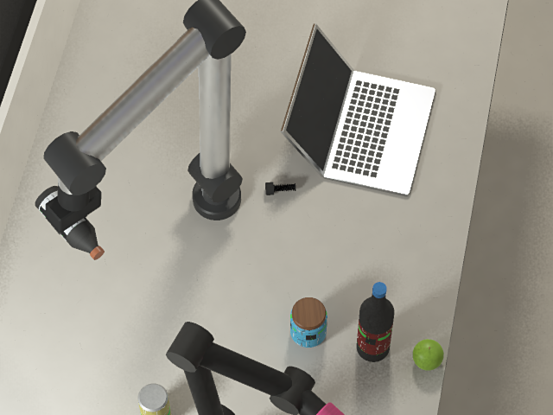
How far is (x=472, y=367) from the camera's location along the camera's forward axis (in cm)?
449.8

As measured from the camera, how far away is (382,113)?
3966mm

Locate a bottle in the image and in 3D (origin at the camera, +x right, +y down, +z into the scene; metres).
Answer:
(375, 325), at (0.214, 0.255, 3.493)

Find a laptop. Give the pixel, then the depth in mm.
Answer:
(356, 121), 3955 mm

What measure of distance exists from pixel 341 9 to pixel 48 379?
1227mm

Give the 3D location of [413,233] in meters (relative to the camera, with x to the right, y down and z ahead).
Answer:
(0.324, 0.060, 3.819)

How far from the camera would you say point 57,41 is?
4002mm

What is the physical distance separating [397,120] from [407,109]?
0.134 ft

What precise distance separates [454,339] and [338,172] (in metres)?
0.87

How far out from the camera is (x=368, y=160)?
390.1 centimetres

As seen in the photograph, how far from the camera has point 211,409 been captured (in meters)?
3.27

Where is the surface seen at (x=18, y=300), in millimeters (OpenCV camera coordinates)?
(-597, 215, 3739)

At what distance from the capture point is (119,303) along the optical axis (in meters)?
3.73

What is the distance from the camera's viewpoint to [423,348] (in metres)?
3.60

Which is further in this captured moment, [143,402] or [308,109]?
[308,109]

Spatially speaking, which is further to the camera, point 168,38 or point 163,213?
point 168,38

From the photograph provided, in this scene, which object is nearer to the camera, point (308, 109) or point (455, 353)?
point (308, 109)

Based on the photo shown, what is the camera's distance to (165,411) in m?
3.51

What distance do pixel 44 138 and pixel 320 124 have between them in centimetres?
67.9
